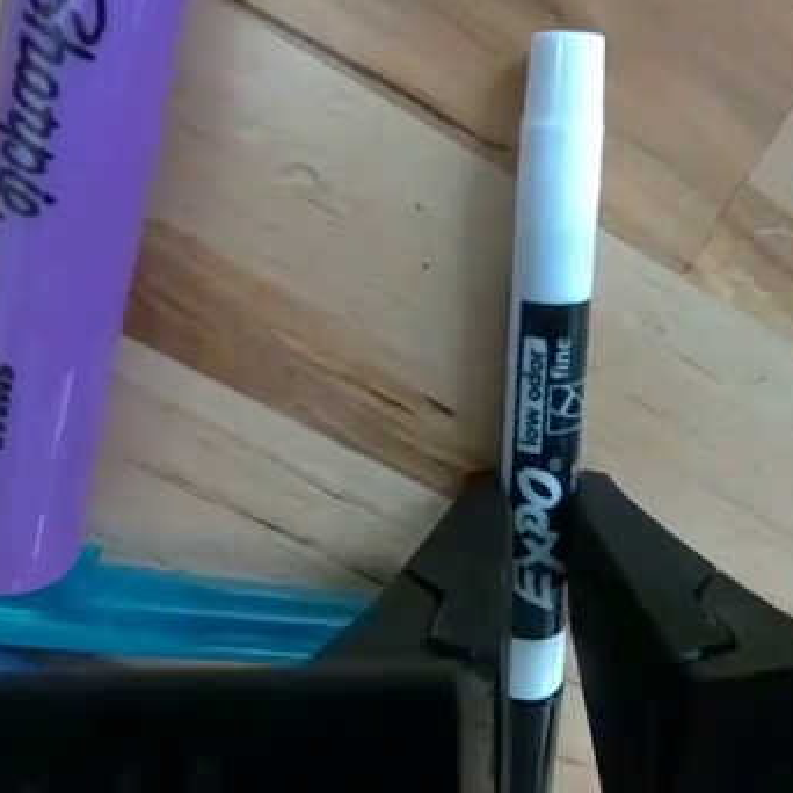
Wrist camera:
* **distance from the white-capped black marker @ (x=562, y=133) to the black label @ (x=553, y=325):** 22 millimeters
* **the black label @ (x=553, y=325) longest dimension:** 43 millimeters
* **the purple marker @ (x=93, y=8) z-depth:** 71 millimeters
